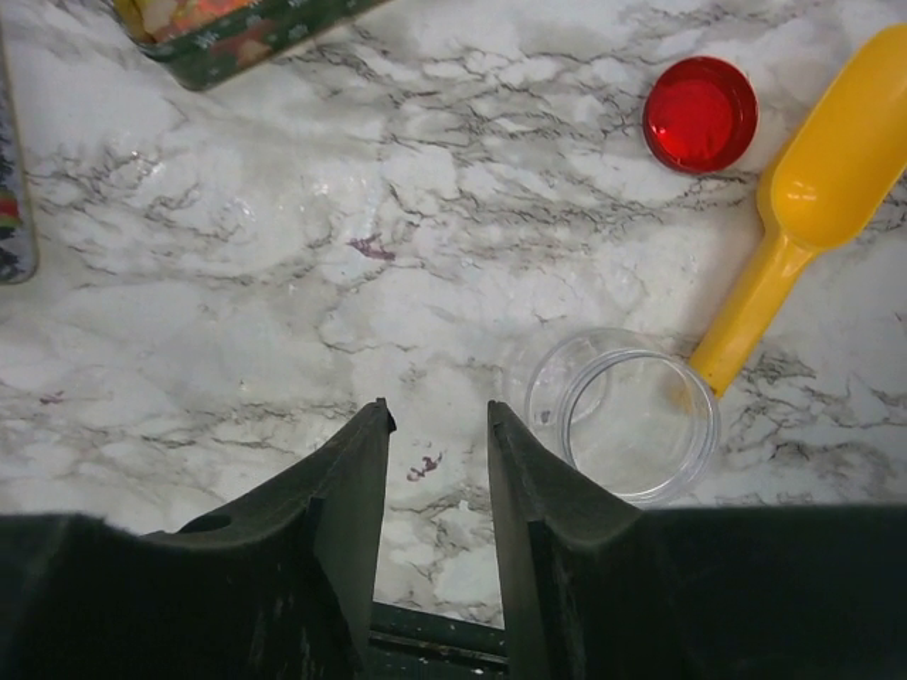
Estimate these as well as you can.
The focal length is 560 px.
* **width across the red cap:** 6.6 centimeters
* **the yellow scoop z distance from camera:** 29.4 centimeters
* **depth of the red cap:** 32.3 centimeters
